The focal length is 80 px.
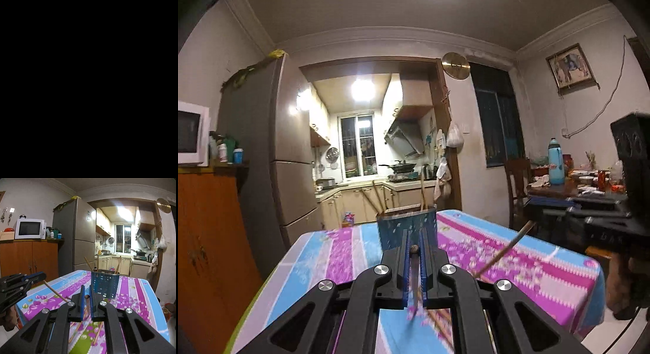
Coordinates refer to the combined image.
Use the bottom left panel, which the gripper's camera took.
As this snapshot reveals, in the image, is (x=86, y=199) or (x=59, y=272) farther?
(x=86, y=199)

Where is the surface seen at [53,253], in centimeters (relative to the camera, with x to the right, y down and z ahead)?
(-47.5, -17.3, 106.1)

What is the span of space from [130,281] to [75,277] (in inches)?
18.48

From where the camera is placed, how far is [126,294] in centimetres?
44.2

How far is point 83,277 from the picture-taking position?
720mm

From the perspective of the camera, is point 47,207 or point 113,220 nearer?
point 47,207

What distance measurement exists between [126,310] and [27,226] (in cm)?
104.1

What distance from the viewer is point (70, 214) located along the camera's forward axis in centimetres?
103.8

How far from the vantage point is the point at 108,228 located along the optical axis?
9.696ft

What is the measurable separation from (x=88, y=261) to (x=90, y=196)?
5.163ft

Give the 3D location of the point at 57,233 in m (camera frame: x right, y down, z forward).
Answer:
(-0.425, -0.464, 1.056)

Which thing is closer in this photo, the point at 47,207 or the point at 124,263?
the point at 47,207

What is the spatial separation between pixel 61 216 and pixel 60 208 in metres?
0.180

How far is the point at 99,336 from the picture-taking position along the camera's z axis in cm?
18.7

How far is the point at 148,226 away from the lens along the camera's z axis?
4.518 feet

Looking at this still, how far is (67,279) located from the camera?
2.170 feet

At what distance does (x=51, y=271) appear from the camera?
107.5cm
